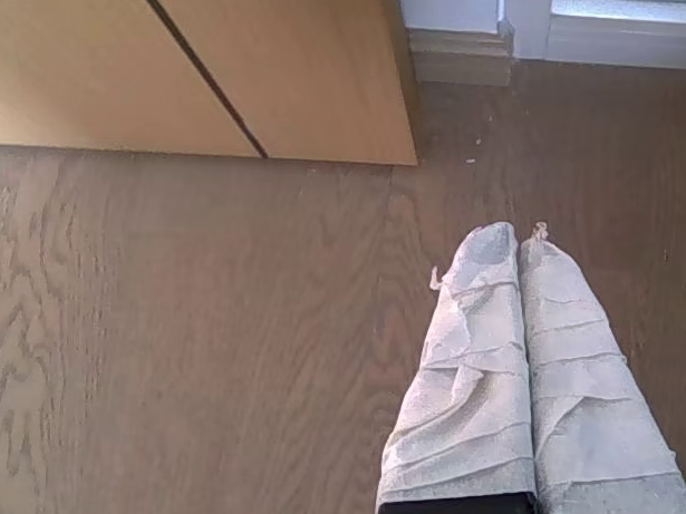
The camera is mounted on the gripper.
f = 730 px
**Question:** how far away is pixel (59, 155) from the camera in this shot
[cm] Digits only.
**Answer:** 79.4

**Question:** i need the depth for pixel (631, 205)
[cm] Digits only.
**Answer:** 68.8

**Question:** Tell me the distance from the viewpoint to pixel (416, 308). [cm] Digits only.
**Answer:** 69.5

